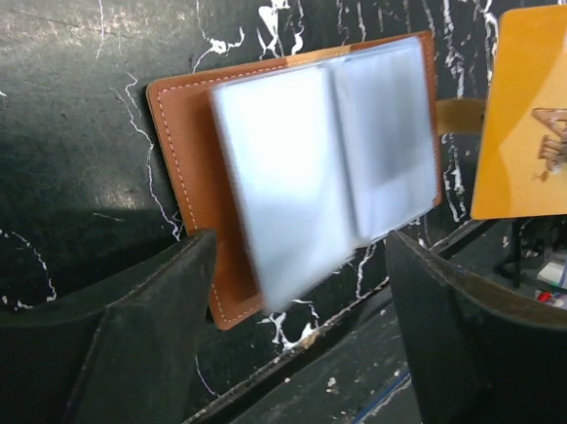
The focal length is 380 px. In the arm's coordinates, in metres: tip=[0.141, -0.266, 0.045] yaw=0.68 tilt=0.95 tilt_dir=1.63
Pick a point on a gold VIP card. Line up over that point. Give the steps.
Gold VIP card: at (557, 84)
Spot straight below the gripper: (278, 233)
Error right in the picture ≈ 0.068 m
Error up in the picture ≈ 0.060 m
Picture right, in the arm's axes = (cos(yaw), sin(yaw)) = (cos(0.68), sin(0.68)) = (0.778, 0.629)
Picture up, in the arm's axes = (-sin(yaw), cos(yaw)) = (-0.629, 0.778)
Move = error right × picture right + error up × picture up = 0.068 × (0.778, 0.629) + 0.060 × (-0.629, 0.778) = (0.015, 0.089) m
Goal = tip + move = (0.141, -0.266) + (0.015, 0.089) = (0.156, -0.177) m
Distance to move = √(0.015² + 0.089²) = 0.090 m
Lined up already (within 0.02 m)? 0.090 ≥ 0.02, so no
